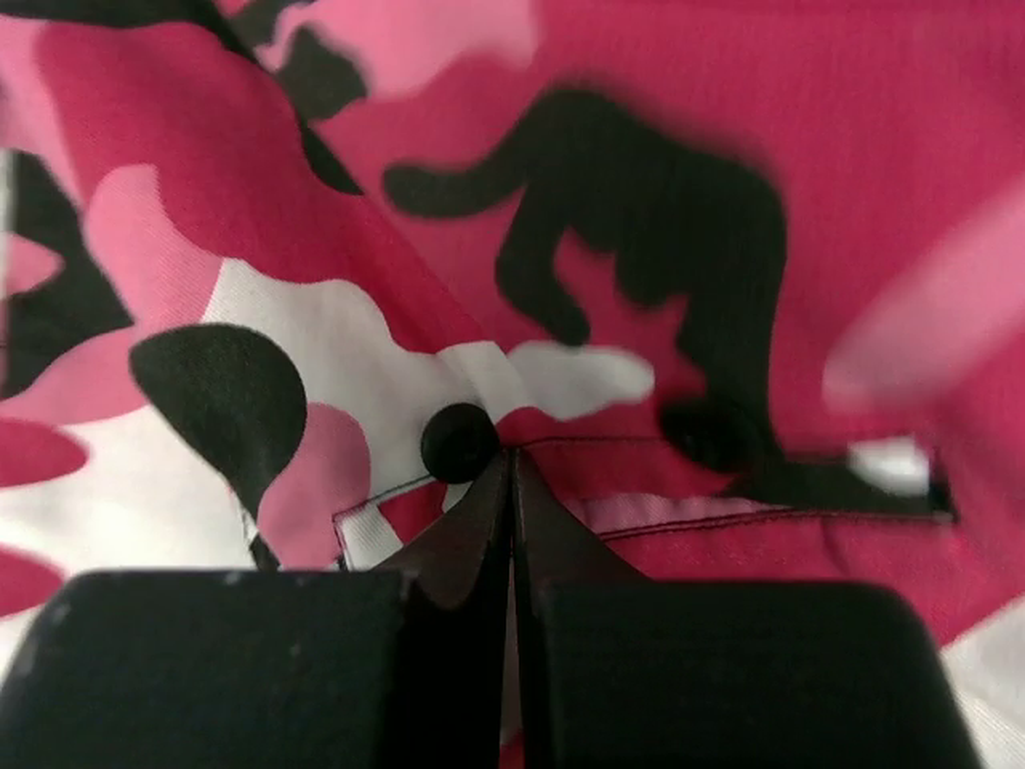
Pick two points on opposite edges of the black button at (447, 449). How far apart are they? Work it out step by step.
Physical size ≈ 1.9 cm
Opposite edges: (422, 462), (494, 426)
Size in the image = √((494 − 422)² + (462 − 426)²) = 80 px
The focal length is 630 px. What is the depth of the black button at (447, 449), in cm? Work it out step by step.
Distance from the camera = focal length × physical size ÷ size in the image = 630 × 1.9 ÷ 80 = 15.0 cm
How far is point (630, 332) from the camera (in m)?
0.144
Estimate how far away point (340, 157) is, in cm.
14.3
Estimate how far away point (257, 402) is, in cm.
13.4
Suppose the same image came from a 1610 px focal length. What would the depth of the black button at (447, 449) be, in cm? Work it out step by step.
Distance from the camera = focal length × physical size ÷ size in the image = 1610 × 1.9 ÷ 80 = 38.2 cm
